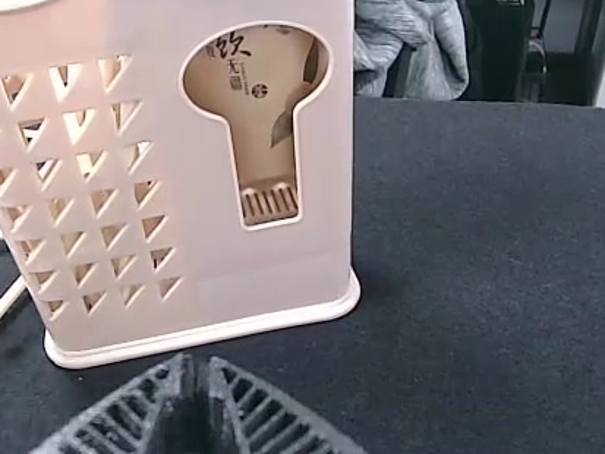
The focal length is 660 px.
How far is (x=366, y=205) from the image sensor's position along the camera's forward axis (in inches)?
13.80

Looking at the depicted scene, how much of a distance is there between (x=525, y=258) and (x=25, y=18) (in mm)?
230

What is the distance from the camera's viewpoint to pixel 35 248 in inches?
9.43

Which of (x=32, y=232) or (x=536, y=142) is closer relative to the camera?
(x=32, y=232)

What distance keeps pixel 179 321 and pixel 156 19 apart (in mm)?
128

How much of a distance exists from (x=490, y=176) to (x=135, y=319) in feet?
0.664

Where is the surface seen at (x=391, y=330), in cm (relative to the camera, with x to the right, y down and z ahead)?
(3.7, 4.3, 28.0)

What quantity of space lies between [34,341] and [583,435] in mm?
218

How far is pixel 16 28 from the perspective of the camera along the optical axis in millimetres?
194

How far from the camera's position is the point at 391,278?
30.4 centimetres

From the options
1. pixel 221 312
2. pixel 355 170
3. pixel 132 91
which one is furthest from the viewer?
pixel 355 170

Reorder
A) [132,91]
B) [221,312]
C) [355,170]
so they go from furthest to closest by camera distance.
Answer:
[355,170]
[221,312]
[132,91]

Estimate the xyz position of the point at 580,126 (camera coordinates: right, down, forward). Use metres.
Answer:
(0.156, -0.056, 0.395)

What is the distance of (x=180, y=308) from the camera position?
0.898 feet

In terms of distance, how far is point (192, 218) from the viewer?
0.822 feet

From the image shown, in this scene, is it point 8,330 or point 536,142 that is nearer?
point 8,330

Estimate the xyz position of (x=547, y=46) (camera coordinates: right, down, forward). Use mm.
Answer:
(485, -360, 1404)

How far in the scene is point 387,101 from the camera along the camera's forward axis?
0.436 metres

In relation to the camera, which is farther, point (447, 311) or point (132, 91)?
point (447, 311)

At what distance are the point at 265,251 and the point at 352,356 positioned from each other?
5.5 cm

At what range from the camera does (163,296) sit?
0.882 feet

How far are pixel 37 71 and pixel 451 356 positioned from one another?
18.5 cm

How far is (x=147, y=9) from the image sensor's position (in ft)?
0.656
